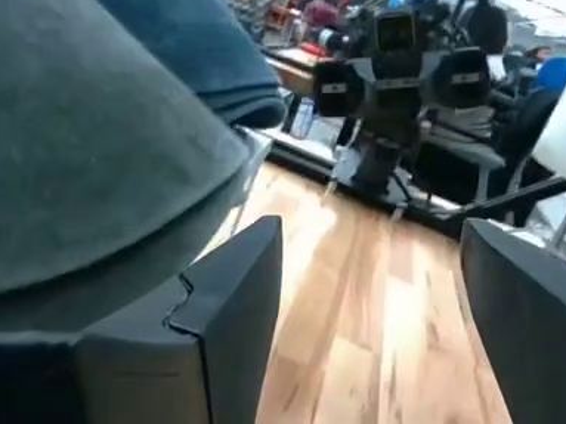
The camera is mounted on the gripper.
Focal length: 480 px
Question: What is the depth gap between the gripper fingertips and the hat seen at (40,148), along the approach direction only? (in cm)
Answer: 0.6 cm.

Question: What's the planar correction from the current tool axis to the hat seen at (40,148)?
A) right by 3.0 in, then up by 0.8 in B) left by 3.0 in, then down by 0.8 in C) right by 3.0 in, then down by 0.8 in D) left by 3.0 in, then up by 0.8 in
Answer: D

